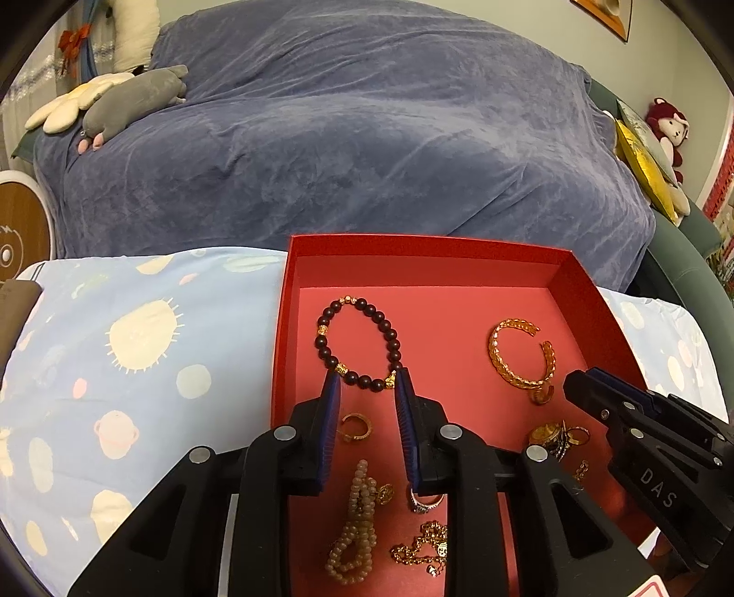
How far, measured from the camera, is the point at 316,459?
0.073 m

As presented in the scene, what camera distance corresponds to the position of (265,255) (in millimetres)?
231

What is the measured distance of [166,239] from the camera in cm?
61.8

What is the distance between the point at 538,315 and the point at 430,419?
0.189 metres

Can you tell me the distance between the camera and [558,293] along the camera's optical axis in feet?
0.744

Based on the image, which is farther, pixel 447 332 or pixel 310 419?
pixel 447 332

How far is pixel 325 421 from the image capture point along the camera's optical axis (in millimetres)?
87

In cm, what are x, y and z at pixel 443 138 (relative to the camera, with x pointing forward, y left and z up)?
(54.7, -17.0, 38.6)

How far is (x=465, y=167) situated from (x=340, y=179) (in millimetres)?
285

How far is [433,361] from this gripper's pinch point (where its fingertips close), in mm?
70

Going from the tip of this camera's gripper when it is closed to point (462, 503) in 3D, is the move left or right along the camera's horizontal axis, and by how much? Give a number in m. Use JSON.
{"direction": "right", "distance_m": 0.022}

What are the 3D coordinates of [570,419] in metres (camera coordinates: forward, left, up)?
(0.161, -0.151, -0.082)

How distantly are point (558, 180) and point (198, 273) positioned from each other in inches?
32.01

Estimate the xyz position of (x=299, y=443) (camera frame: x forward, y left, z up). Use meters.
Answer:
(0.076, 0.021, -0.040)

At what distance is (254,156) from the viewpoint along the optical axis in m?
0.523

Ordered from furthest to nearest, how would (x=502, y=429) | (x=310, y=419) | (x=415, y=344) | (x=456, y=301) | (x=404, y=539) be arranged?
1. (x=456, y=301)
2. (x=415, y=344)
3. (x=502, y=429)
4. (x=404, y=539)
5. (x=310, y=419)

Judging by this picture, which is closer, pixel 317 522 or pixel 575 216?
pixel 317 522

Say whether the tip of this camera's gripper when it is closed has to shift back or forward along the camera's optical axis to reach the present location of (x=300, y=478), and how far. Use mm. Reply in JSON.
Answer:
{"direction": "back", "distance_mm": 64}

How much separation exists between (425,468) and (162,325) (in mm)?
200

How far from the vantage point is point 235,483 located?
0.064 metres

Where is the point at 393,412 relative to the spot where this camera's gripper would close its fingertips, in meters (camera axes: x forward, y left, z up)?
(0.030, -0.015, -0.026)

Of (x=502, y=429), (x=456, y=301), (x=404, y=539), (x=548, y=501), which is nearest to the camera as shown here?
(x=548, y=501)

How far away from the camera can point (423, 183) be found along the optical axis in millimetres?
580

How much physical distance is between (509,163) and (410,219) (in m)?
0.295

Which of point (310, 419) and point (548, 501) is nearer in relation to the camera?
point (548, 501)

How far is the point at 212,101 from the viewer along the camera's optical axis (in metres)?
0.634

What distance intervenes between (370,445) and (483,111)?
1005 mm
